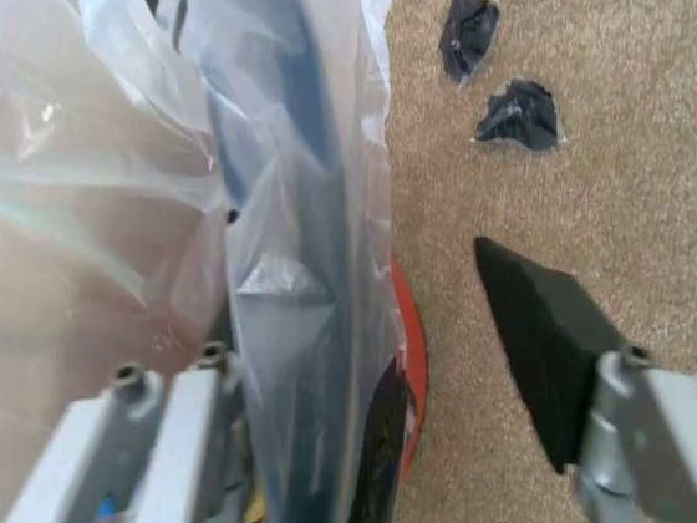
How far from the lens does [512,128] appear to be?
0.318m

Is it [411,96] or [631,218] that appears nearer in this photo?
[631,218]

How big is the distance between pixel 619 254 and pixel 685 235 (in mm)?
37

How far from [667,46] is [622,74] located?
30mm

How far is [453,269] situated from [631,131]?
0.144 m

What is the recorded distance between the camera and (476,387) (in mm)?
300

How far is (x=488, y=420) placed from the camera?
0.294 metres

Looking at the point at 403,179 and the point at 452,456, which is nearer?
the point at 452,456

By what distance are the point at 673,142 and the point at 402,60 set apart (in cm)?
20.9

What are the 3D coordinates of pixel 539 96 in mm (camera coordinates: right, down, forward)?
(148, -96, 312)

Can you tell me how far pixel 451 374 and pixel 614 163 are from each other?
0.534 ft

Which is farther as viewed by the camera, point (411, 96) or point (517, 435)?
point (411, 96)

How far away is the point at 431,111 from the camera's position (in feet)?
1.135

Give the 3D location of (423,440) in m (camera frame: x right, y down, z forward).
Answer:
(0.058, 0.103, 0.310)

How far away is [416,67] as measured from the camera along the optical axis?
14.03 inches

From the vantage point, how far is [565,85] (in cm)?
30.6

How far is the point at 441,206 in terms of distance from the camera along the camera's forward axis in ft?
1.088

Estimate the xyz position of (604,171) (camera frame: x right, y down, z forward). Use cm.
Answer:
(18.3, -4.8, 28.7)

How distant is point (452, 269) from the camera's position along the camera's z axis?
32.1 centimetres

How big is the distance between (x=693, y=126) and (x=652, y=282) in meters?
0.085

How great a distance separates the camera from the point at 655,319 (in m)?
0.260
